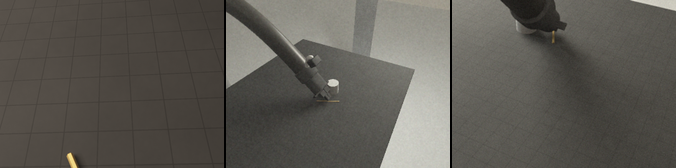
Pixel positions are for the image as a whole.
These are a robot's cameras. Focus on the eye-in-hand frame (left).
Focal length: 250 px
Give me the depth of the surface at (145, 143).
A. 16 centimeters
B. 9 centimeters

A

Give me the depth of the surface at (61, 103).
A. 55 centimeters
B. 19 centimeters
C. 27 centimeters
D. 38 centimeters

B

Give me the depth of the surface at (156, 88).
A. 40 centimeters
B. 19 centimeters
C. 9 centimeters

B

Give me the depth of the surface at (135, 75).
A. 59 centimeters
B. 20 centimeters
C. 34 centimeters

B

